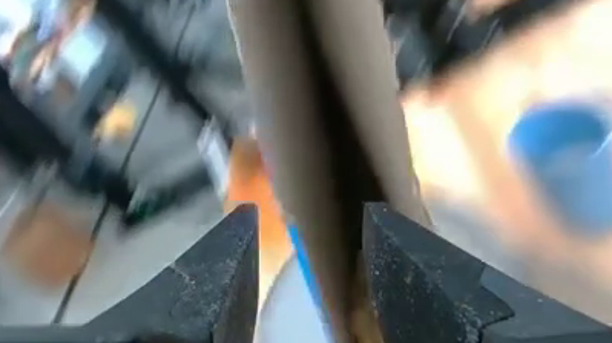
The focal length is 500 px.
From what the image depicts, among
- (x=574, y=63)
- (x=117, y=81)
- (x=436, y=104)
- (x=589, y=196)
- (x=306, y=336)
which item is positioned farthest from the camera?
(x=117, y=81)

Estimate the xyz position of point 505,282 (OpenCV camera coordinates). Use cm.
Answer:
(2.8, 1.5, 7.3)

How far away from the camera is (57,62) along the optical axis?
9.814 feet

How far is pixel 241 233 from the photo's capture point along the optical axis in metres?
0.09

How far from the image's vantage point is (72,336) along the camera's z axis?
0.112 feet

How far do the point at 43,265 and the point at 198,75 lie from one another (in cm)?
250.2

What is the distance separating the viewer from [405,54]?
2.501ft

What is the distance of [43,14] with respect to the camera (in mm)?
2948

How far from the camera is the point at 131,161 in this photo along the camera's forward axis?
3.60m

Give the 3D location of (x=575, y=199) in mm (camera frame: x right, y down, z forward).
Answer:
(216, 22, 415)

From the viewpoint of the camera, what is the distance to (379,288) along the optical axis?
98 millimetres

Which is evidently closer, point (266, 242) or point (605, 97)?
point (605, 97)

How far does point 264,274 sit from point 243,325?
0.56 m

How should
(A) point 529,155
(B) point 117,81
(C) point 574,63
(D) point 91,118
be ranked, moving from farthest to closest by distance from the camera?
(B) point 117,81, (D) point 91,118, (C) point 574,63, (A) point 529,155

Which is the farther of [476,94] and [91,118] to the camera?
[91,118]

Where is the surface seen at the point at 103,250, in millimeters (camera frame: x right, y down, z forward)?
(-1184, 460, 2847)

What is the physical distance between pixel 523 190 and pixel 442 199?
81 mm

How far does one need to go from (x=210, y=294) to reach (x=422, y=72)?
720mm

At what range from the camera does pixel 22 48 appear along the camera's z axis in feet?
8.91

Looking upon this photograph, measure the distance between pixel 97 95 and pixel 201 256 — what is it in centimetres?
341.4

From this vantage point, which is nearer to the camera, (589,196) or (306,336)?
(589,196)

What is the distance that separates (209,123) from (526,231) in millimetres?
482

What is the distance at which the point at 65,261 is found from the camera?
2760 mm
